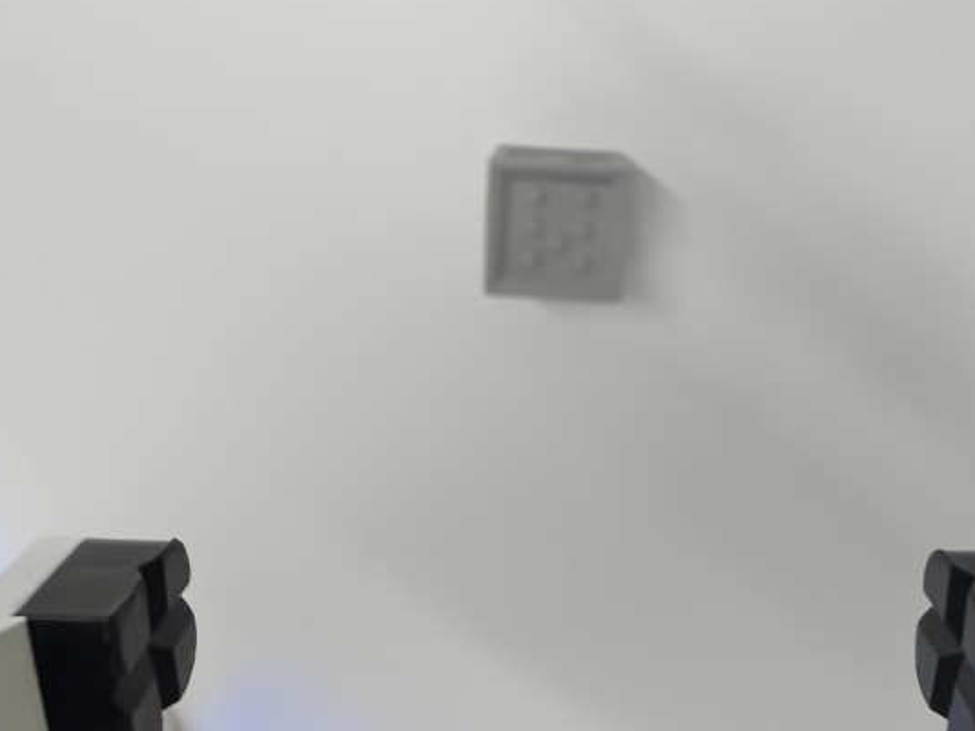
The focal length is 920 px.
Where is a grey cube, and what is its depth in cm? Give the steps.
Pixel: (558, 205)
Edges: (489, 220), (629, 228)
Size in the image = √((629 - 489)² + (228 - 220)²) = 140 px
Actual size ≈ 5.4 cm
Depth = focal length · actual size / size in the image = 920 · 5.4 / 140 = 35.5 cm
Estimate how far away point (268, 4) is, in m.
0.381
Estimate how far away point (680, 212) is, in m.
0.405
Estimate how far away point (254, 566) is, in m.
0.452
